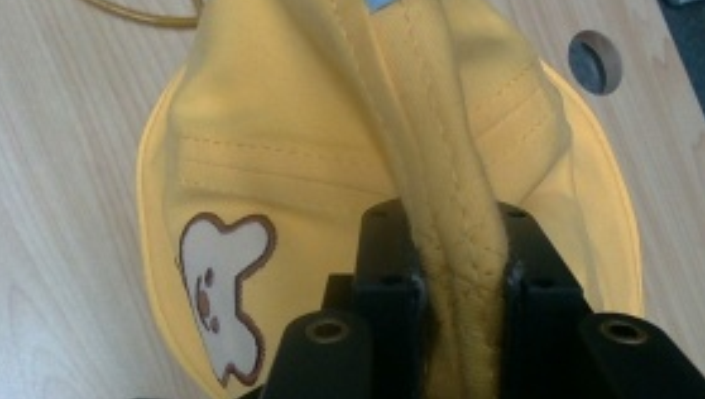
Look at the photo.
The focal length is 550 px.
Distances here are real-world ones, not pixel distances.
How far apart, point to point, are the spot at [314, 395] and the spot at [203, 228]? 9.7 cm.
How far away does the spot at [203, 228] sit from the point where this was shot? 14.9 cm.
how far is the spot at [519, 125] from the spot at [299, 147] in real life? 6.5 cm.
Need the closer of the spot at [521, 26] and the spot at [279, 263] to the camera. The spot at [279, 263].
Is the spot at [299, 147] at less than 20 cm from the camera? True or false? True.
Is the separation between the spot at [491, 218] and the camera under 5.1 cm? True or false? False.
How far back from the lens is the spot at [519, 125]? 15.5 cm.
